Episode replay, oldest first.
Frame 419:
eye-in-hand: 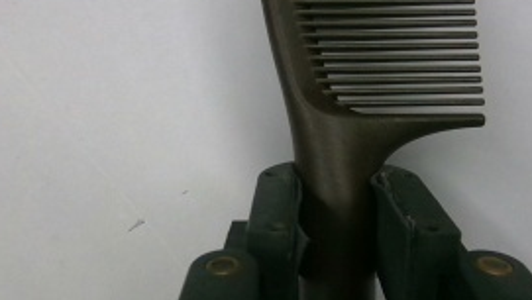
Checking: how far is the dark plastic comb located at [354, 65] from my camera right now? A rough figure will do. 8 cm
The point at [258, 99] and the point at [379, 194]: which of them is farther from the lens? the point at [258, 99]
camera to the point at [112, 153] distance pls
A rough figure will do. 15 cm
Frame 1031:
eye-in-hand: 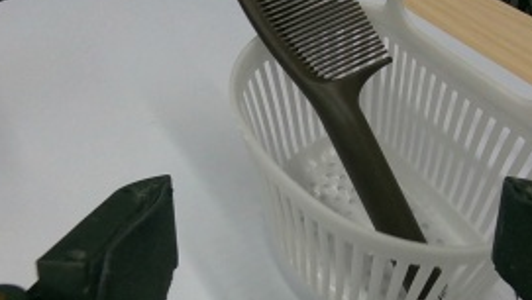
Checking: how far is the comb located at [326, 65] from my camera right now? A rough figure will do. 19 cm
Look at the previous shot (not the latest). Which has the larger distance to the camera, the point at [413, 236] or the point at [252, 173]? the point at [252, 173]
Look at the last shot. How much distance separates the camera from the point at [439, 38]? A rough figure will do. 33 cm
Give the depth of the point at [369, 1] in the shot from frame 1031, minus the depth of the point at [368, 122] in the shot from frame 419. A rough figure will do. 30 cm
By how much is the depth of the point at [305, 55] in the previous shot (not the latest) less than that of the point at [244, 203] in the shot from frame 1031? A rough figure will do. 17 cm
